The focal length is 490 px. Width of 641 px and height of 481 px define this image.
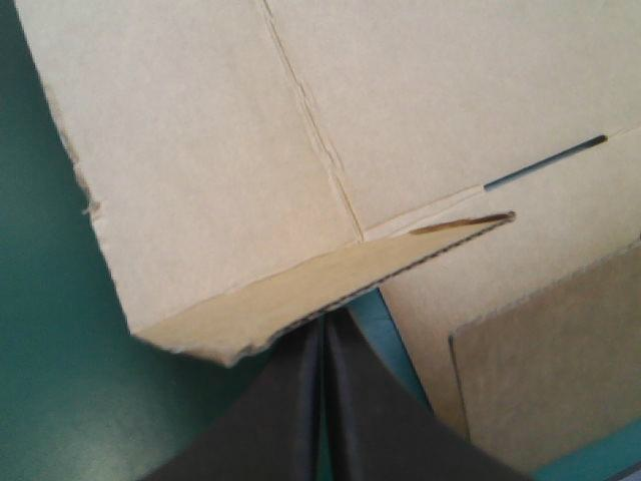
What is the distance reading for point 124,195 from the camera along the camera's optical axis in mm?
207

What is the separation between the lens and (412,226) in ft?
0.690

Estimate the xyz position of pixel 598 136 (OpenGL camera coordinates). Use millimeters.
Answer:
(130, 36, -230)

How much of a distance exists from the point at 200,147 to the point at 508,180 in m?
0.135

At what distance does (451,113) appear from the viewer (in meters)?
0.226

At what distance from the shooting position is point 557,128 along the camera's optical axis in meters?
0.226

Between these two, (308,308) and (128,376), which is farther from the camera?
(128,376)

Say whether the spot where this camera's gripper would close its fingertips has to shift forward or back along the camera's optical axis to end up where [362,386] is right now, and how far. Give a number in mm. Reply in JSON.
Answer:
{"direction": "back", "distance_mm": 38}

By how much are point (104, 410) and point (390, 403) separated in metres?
0.167

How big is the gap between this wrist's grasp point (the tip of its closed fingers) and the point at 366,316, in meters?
0.095

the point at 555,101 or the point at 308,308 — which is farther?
the point at 555,101

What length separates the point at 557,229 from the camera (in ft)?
0.705

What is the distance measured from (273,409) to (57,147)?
0.659 feet

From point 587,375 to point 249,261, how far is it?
136 millimetres

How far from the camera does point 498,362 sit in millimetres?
187

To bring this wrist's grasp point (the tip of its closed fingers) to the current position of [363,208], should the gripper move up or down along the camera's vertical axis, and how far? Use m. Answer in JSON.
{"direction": "up", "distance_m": 0.034}

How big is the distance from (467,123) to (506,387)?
0.113 meters

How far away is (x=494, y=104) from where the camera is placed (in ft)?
0.748

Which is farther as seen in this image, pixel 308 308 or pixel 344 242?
pixel 344 242

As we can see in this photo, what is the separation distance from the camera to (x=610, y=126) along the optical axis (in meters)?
0.231

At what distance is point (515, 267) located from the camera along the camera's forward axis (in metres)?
0.211

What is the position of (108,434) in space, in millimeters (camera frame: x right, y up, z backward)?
(-83, -88, -200)

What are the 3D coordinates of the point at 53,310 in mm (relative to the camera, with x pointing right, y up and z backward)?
(-112, -40, -213)

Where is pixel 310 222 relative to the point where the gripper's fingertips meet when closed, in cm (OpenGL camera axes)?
(-0.4, 2.9, -8.7)

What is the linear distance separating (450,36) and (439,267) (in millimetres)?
112
